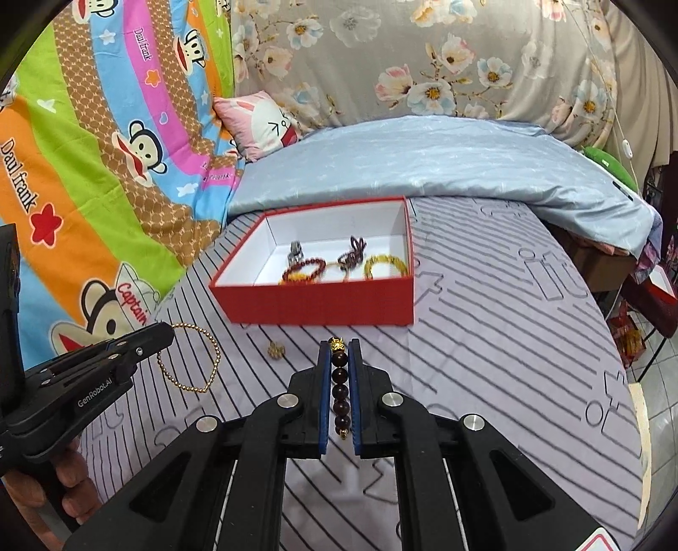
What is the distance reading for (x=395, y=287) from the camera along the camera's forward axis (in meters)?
0.234

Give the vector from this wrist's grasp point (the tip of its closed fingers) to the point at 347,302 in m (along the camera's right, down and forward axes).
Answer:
(0.006, -0.020, 0.128)

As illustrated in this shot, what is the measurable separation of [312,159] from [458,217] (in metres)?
0.525

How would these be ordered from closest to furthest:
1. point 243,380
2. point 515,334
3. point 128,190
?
point 515,334, point 243,380, point 128,190

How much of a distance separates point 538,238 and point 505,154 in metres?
0.442

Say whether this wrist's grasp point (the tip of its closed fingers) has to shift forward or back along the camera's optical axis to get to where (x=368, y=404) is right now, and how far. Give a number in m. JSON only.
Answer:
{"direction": "back", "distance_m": 0.056}

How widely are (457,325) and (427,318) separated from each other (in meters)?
0.033

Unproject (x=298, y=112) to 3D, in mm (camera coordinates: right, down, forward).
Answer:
(-207, -852, 1084)

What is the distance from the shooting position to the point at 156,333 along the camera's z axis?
0.488 feet

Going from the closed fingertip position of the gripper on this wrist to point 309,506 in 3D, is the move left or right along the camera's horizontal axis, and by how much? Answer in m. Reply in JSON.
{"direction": "left", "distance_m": 0.024}

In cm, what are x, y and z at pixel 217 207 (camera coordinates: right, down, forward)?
(-30.7, -19.4, 58.5)

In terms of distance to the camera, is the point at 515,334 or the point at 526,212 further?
the point at 526,212

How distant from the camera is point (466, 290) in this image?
28.5cm

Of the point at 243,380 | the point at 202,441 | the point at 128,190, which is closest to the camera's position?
the point at 202,441

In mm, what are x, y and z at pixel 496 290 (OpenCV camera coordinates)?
(185, 6, 273)

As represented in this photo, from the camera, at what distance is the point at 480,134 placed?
2.609ft

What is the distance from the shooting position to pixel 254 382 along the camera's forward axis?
0.817 ft

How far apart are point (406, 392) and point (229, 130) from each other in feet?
3.728

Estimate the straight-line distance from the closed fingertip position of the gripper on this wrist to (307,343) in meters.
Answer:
0.154

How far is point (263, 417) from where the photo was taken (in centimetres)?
6.5

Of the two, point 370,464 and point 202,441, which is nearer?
point 202,441

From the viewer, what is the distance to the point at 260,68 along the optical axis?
90.5 cm

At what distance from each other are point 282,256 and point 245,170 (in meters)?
0.632

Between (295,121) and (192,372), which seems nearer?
(192,372)

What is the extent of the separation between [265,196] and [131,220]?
0.316 m

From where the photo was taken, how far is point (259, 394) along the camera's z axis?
0.779 ft

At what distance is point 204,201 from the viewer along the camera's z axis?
59.7 centimetres
